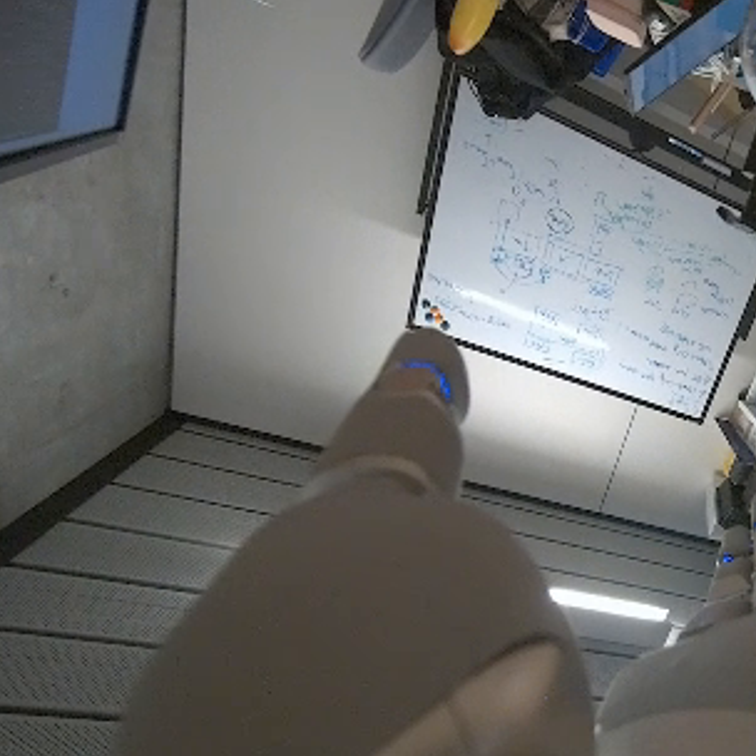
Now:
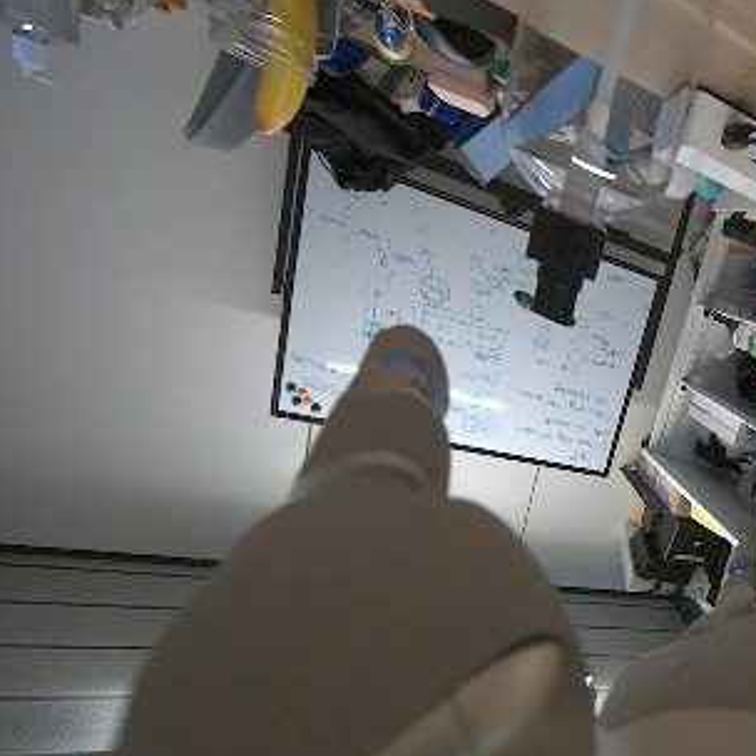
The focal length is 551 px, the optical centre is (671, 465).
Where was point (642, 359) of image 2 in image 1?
[751, 309]
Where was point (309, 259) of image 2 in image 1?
[450, 183]
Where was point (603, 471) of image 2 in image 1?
[698, 418]
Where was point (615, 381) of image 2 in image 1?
[721, 329]
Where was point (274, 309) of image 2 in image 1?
[417, 229]
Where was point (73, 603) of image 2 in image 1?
[242, 472]
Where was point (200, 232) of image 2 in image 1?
[358, 151]
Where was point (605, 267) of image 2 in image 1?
[724, 210]
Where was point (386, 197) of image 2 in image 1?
[523, 126]
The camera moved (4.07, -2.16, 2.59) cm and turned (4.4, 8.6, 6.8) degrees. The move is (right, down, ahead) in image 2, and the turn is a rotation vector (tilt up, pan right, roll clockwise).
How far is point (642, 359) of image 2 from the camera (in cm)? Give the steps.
In image 1: (751, 309)
Lens distortion: small, but non-square pixels can throw off triangulation
Depth ≈ 221.6 cm
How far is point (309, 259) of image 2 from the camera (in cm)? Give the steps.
In image 1: (450, 183)
Lens distortion: small, but non-square pixels can throw off triangulation
Depth ≈ 170.0 cm
